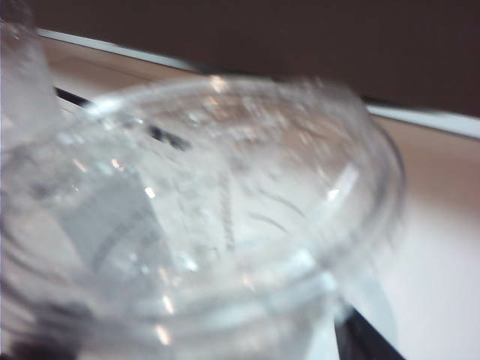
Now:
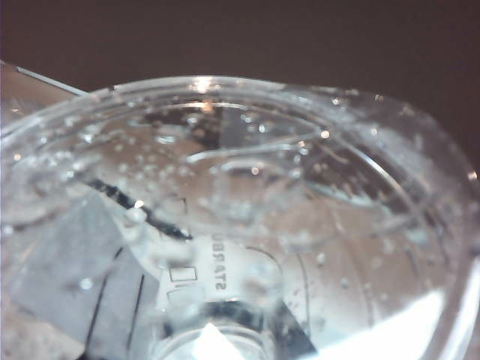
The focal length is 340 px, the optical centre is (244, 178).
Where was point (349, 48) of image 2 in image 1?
out of view
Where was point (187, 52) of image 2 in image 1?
out of view
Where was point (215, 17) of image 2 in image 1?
out of view
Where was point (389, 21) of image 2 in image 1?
out of view
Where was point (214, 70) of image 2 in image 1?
out of view
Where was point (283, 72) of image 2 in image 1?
out of view
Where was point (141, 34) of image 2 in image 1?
out of view
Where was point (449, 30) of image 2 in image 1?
out of view
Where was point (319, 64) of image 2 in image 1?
out of view
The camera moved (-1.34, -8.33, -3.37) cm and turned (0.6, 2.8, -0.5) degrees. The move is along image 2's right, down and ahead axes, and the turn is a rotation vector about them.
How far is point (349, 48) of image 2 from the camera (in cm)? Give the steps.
Same point in image 1: out of view, so can't triangulate
Depth by eye ≈ 26.1 cm
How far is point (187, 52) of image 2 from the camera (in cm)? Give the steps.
Same point in image 1: out of view, so can't triangulate
Depth by eye ≈ 37.4 cm
